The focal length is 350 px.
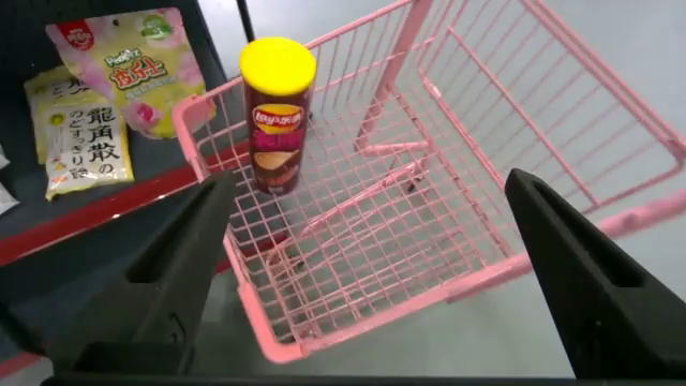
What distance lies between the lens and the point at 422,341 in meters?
0.98

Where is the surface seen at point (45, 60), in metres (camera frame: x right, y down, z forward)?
(-0.543, -0.244, 0.639)

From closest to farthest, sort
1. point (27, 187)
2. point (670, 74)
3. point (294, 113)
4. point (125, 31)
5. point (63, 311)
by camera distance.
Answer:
point (294, 113), point (125, 31), point (27, 187), point (63, 311), point (670, 74)

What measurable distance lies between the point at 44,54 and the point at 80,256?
1.746 ft

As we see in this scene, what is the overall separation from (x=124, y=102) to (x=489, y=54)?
136.6 centimetres

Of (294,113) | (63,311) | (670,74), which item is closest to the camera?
(294,113)

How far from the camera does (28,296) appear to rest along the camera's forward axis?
2.921 feet

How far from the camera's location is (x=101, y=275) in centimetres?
90.6

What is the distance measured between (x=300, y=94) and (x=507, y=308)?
976 millimetres

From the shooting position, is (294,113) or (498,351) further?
(498,351)

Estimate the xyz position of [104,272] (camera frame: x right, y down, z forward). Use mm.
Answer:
(-619, 203, 908)

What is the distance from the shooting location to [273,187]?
1.516 ft

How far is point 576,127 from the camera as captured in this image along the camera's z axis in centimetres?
130.8

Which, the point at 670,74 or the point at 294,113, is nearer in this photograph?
the point at 294,113

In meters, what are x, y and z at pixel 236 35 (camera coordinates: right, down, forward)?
(-0.429, -0.632, 1.399)

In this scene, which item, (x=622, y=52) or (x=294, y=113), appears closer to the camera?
(x=294, y=113)

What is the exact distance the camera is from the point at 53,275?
2.972 ft

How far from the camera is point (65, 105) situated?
0.61 metres

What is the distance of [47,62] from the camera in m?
0.64

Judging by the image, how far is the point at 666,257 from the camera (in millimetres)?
1140

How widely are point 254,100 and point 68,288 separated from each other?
91.0 centimetres

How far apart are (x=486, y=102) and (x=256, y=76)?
3.899ft

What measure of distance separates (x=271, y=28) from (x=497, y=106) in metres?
0.96
